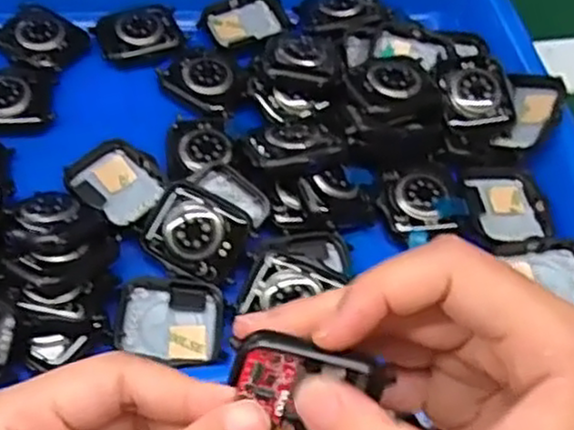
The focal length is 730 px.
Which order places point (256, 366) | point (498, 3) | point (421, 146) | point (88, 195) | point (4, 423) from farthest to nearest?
point (498, 3) → point (421, 146) → point (88, 195) → point (256, 366) → point (4, 423)

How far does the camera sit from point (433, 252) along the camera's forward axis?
0.650 feet

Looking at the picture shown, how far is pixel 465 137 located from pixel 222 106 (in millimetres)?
116

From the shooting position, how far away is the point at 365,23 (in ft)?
1.241

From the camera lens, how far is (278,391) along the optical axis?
0.670ft

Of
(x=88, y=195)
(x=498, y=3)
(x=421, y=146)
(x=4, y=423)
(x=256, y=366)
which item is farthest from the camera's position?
(x=498, y=3)

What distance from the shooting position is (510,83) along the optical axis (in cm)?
36.4

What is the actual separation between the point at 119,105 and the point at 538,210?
0.669 feet

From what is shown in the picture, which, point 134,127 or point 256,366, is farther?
point 134,127

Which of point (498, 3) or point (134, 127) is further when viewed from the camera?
point (498, 3)

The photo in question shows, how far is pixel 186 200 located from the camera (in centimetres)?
30.6

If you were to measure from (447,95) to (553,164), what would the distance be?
57 mm

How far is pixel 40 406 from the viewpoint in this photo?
0.187 metres

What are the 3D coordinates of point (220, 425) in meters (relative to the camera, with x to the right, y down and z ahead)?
(-0.018, 0.057, 0.194)

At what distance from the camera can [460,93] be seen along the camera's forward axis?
14.00 inches

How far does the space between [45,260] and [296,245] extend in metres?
0.106

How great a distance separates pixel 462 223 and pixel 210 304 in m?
0.120

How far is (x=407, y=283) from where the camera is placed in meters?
0.197

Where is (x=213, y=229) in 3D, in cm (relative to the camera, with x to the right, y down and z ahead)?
(-3.1, 0.6, 29.9)

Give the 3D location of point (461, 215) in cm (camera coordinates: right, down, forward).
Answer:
(7.7, 0.0, 33.6)

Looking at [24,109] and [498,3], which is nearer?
[24,109]

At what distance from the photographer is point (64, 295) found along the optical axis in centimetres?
27.9

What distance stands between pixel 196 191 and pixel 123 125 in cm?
7.2
